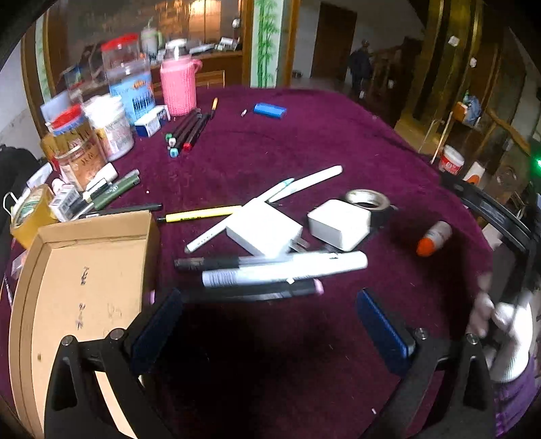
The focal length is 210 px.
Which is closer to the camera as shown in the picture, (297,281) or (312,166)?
(297,281)

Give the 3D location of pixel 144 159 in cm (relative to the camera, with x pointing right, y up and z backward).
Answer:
(-22.8, 11.2, -31.9)

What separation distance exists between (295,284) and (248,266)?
51mm

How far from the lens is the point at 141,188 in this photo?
0.274m

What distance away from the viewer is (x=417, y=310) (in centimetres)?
19.9

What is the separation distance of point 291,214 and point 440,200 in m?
0.351

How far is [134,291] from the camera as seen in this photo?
6.82 inches

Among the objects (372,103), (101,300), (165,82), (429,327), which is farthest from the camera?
(372,103)

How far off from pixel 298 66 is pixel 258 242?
4.795m

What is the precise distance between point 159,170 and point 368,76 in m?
3.298

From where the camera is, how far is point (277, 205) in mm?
280

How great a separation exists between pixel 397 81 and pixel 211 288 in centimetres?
375.3

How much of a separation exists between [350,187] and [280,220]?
0.172 m

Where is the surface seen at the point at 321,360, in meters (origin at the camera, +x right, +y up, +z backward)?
(0.052, -0.140, -0.168)

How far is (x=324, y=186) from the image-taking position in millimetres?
326

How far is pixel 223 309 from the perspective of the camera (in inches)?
7.64

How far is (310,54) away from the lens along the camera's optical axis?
11.186 ft

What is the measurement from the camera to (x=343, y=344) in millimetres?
179

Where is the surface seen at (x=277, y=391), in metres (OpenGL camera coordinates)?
(0.007, -0.161, -0.146)

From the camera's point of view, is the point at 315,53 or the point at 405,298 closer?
the point at 405,298

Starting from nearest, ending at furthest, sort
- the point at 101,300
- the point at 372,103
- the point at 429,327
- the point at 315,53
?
the point at 101,300
the point at 429,327
the point at 372,103
the point at 315,53

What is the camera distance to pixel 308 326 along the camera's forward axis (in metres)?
0.192

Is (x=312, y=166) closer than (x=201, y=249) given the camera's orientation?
No
